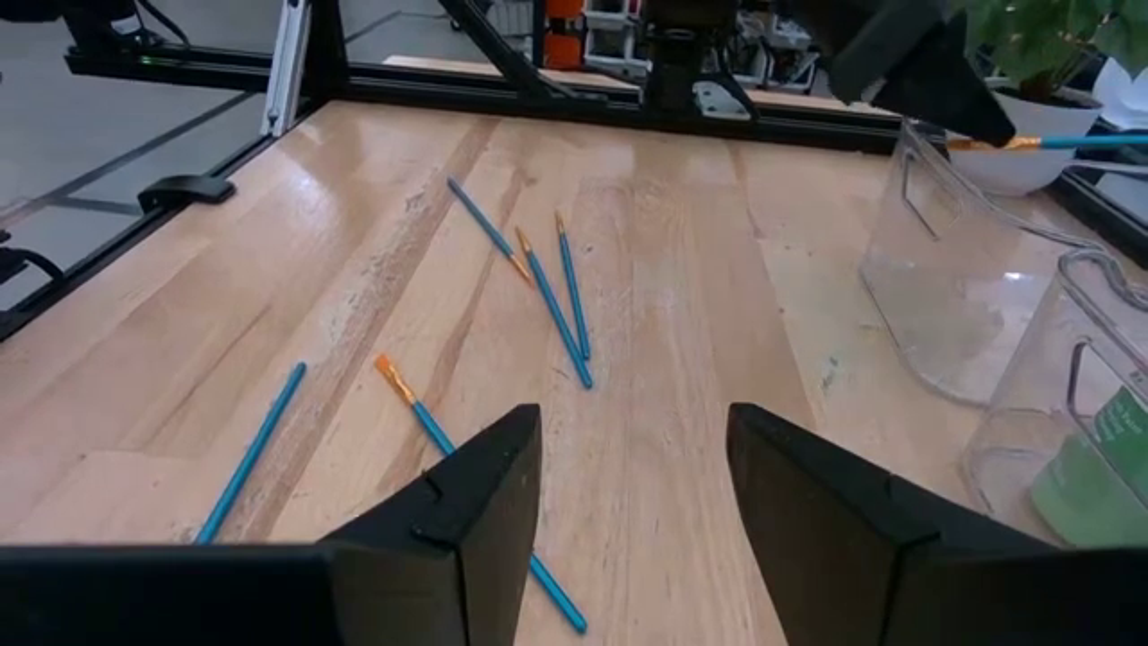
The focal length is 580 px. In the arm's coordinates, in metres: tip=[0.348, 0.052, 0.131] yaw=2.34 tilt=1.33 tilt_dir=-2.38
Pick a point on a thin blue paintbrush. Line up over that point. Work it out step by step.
Thin blue paintbrush: at (384, 366)
Spot straight below the gripper: below the image
Error right in the image ≈ -0.107 m
Error up in the image ≈ 0.158 m
Image right, in the arm's axes = (cos(yaw), sin(yaw)) = (cos(2.34), sin(2.34)) = (-0.696, 0.718)
Image up, in the arm's axes = (-sin(yaw), cos(yaw)) = (-0.718, -0.696)
Move = error right · image right + error up · image up = -0.107 · (-0.696, 0.718) + 0.158 · (-0.718, -0.696) = (-0.039, -0.187) m
Goal = tip + move = (0.348, 0.052) + (-0.039, -0.187) = (0.309, -0.135) m
Distance to move = √((-0.039)² + (-0.187)²) = 0.191 m
Lined up before moving (within 0.02 m)? 0.191 ≥ 0.02, so no
